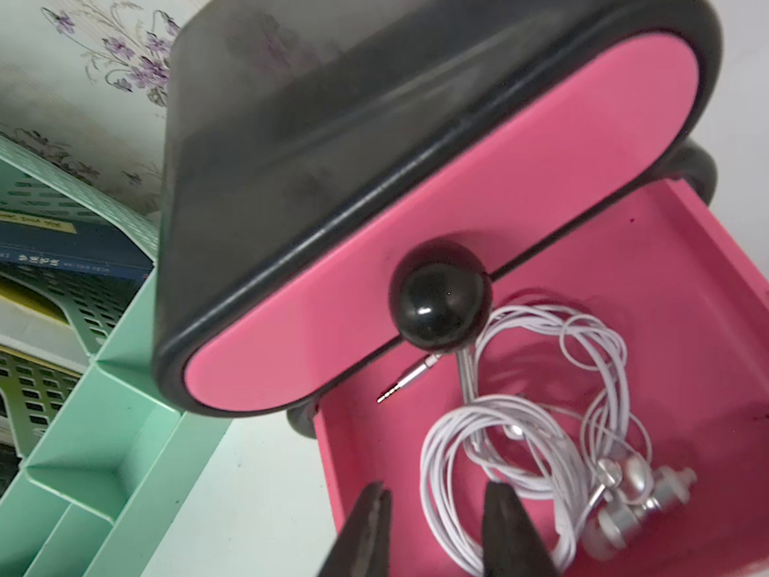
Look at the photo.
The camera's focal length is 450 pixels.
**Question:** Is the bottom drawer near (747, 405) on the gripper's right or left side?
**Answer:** Right

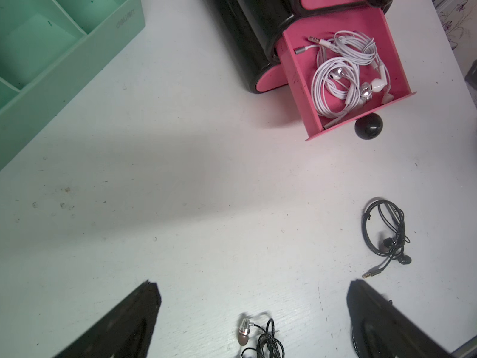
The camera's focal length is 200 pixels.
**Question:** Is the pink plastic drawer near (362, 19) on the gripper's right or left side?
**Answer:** Right

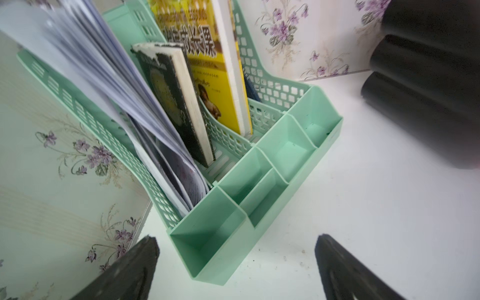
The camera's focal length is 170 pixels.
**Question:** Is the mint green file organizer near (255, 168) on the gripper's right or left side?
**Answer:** Right

